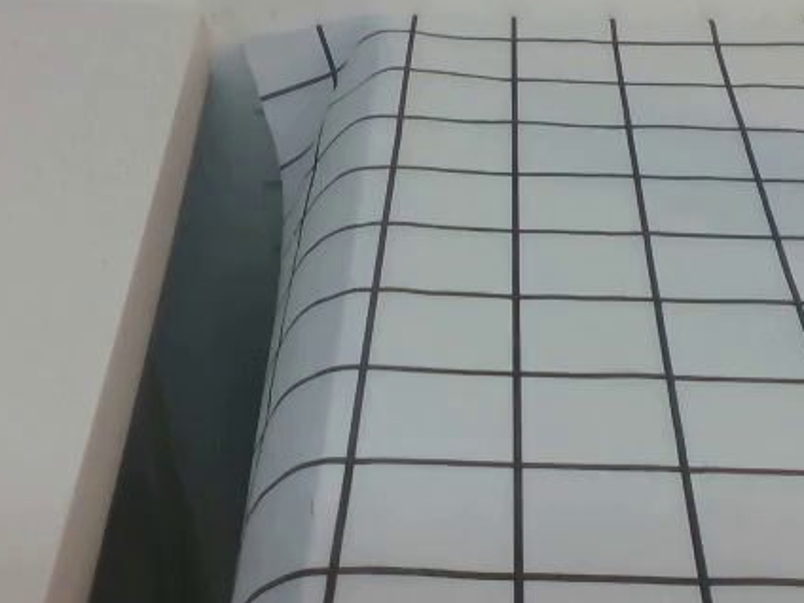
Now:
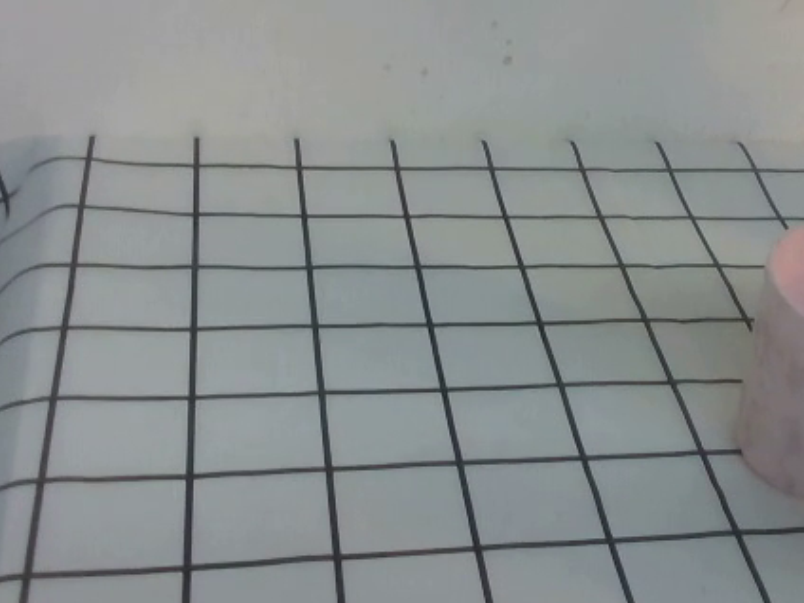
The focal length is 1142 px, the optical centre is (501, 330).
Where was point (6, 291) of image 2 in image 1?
[337, 142]
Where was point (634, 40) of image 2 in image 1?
out of view
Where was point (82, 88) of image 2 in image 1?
out of view
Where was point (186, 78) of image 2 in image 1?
out of view
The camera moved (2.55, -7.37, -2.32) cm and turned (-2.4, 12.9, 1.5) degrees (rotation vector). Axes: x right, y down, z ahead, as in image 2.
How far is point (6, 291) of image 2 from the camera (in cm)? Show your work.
Same point in image 1: (337, 142)
Lens distortion: small
With the camera's turn undone = (337, 142) rotated by (2.4, -12.9, -1.5) degrees = (52, 87)
Shift in y = 87 - 291 = -204 px
Pixels from centre = 87 - 330 = -243 px
Depth = (focal length * move down - pixels from centre * move ahead) / shift = (1142 * (-7.37) - (-243) * (-2.32)) / (-204) = (-8416.54 - 563.76) / (-204) = -8980.3 / (-204) = 44.0 cm
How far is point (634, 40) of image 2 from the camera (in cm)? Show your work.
Same point in image 1: out of view, so can't triangulate
Estimated depth: about 55.2 cm
